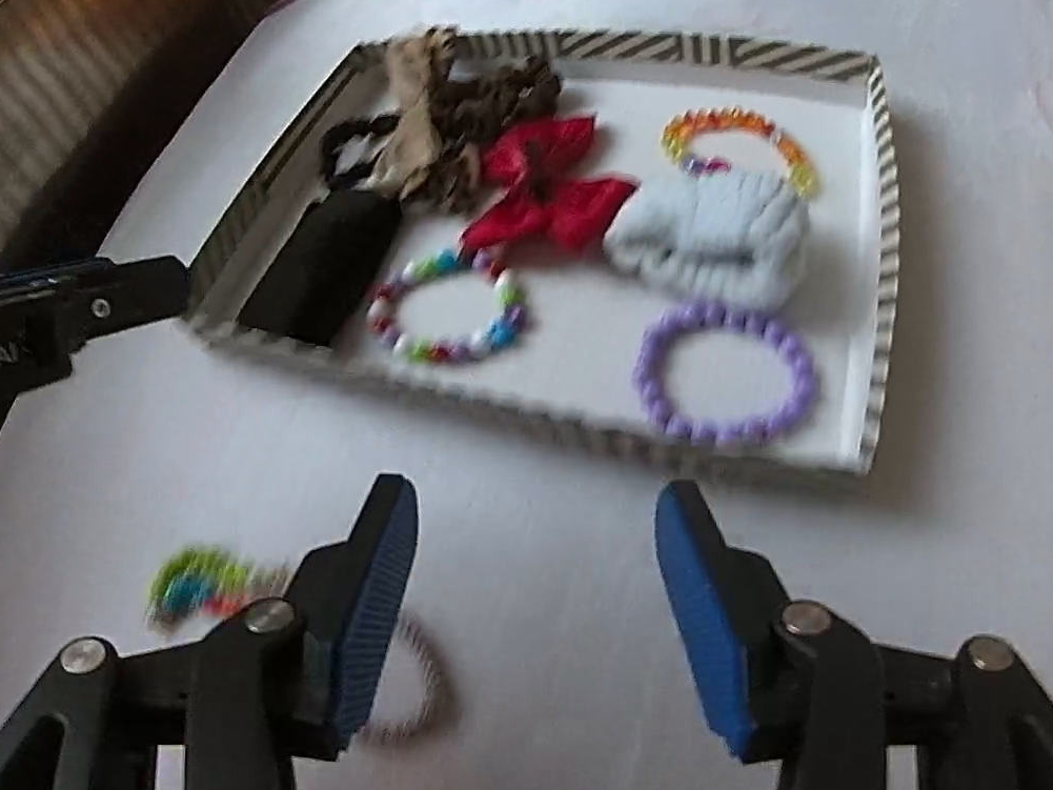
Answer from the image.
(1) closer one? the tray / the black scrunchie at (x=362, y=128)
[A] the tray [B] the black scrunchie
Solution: [A]
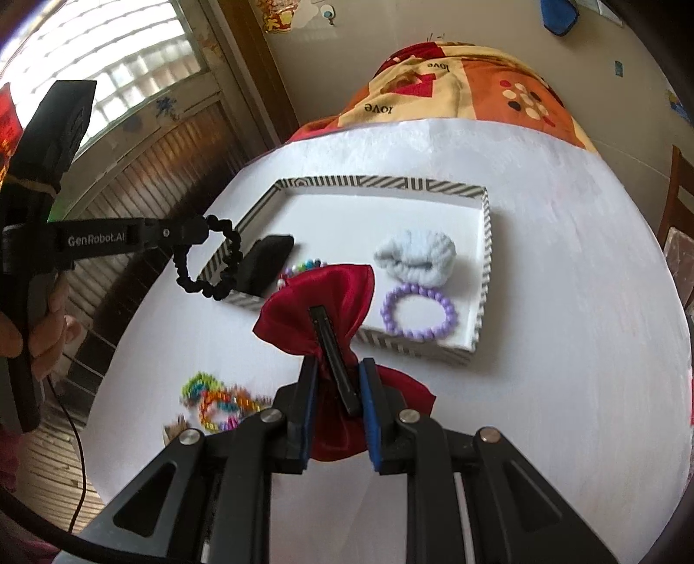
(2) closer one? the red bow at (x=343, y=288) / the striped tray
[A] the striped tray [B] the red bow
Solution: [B]
